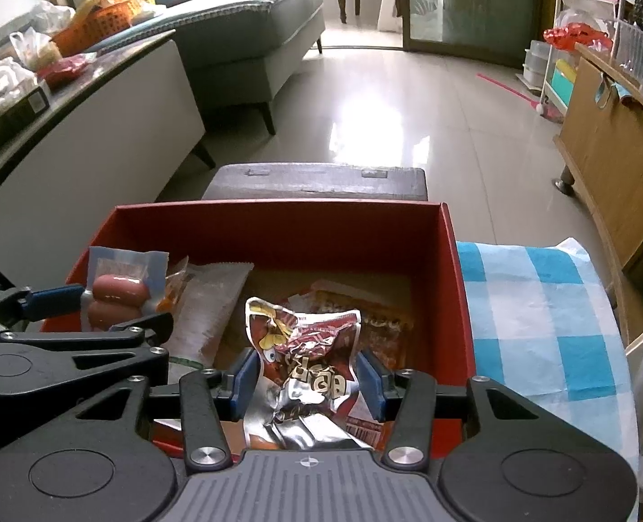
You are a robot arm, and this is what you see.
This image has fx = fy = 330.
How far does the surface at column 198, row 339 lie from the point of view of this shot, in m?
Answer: 0.219 m
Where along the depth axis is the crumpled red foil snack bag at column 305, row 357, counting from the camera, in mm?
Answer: 132 mm
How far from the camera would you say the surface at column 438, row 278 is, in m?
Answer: 0.217 m
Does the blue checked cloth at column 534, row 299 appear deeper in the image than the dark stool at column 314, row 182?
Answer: nope
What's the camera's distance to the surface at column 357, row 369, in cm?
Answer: 12.4 cm
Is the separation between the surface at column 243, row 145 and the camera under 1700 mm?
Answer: yep
